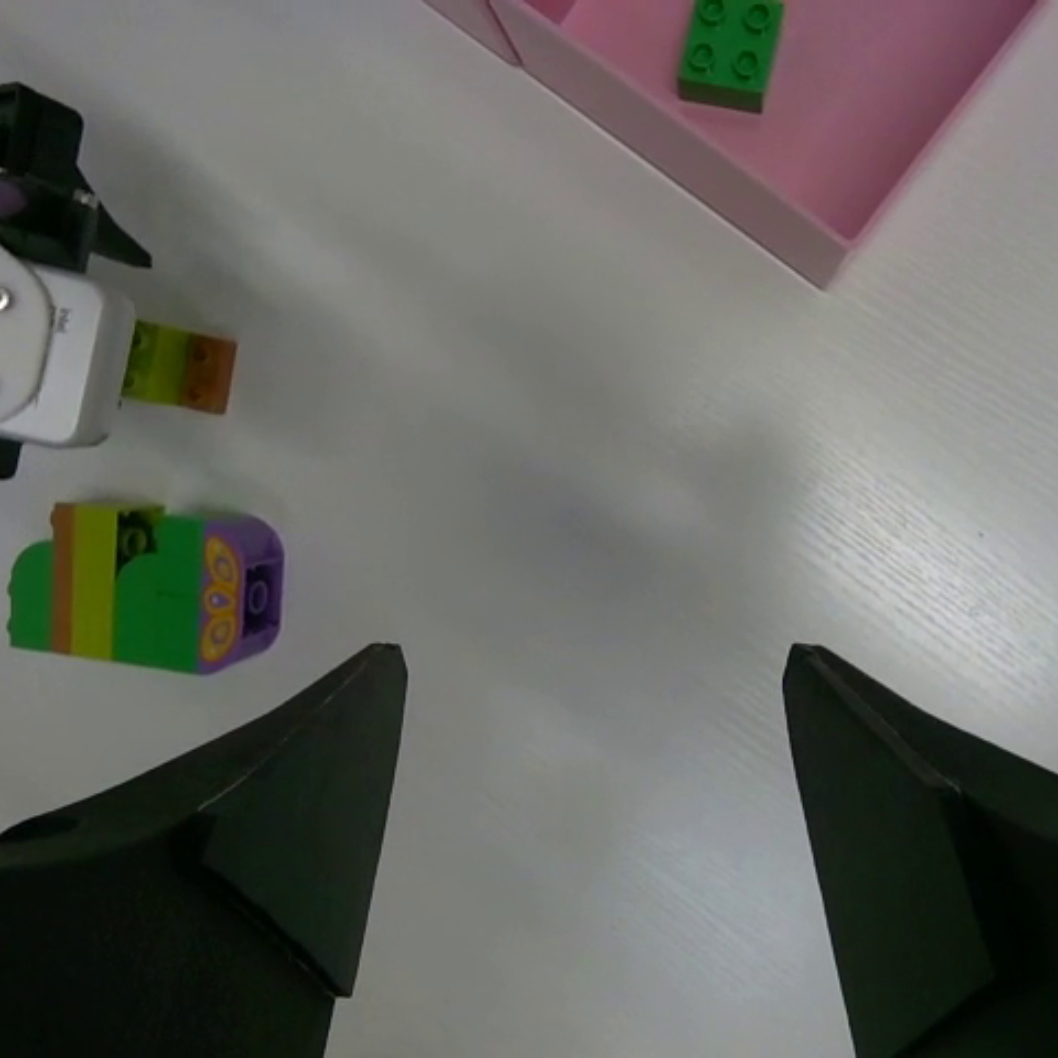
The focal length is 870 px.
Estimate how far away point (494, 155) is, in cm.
34.0
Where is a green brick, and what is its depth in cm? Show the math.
Pixel: (732, 38)
Edges: (687, 41), (773, 59)
Apparent size = sqrt((773 - 687)^2 + (59 - 41)^2) = 88 px
Actual size: about 3.1 cm
Depth = focal length * actual size / apparent size = 870 * 3.1 / 88 = 30.6 cm
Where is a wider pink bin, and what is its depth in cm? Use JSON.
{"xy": [873, 76], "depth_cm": 31.4}
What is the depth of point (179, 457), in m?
0.371
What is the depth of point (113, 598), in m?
0.350
